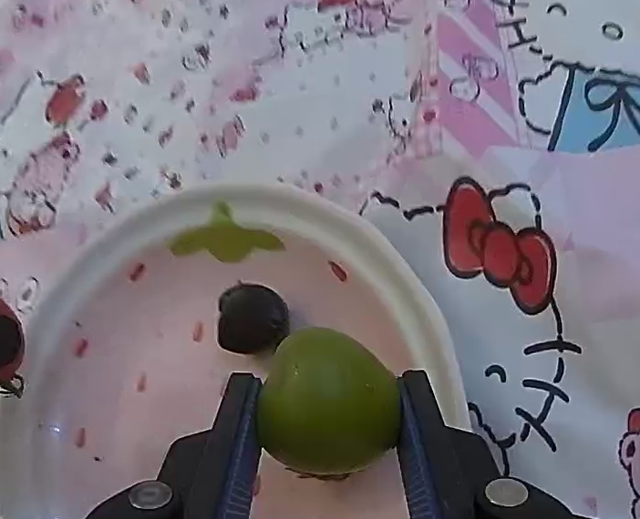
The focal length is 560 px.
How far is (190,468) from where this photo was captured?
8.7cm

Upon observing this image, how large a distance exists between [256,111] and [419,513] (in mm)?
199

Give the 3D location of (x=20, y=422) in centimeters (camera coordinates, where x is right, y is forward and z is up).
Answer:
(-13.5, 22.0, -7.4)

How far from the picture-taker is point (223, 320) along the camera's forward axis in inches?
8.00

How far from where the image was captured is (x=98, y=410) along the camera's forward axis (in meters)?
0.230

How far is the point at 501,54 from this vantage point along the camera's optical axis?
0.203 m

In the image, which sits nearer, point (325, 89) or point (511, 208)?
point (511, 208)

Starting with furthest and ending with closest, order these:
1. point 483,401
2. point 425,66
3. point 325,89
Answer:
point 325,89, point 425,66, point 483,401

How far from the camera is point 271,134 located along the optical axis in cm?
23.5

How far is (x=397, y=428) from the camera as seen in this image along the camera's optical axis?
11.1cm

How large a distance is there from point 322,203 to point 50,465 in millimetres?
167

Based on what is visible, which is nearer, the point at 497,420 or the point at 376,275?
the point at 497,420

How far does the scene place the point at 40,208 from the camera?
0.267 m

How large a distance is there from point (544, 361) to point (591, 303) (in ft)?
0.075

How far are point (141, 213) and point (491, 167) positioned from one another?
14.4 centimetres

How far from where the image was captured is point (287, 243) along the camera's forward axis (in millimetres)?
212

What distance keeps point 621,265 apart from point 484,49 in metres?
0.105

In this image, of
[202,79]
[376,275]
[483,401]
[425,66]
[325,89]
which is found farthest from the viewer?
[202,79]

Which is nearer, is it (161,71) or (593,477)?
(593,477)

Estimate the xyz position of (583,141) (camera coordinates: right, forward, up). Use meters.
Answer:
(0.090, 0.174, 0.040)

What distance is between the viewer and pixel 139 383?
230 millimetres

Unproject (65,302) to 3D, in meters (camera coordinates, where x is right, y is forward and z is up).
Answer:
(-0.115, 0.236, -0.020)

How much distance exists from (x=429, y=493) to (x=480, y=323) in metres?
0.103
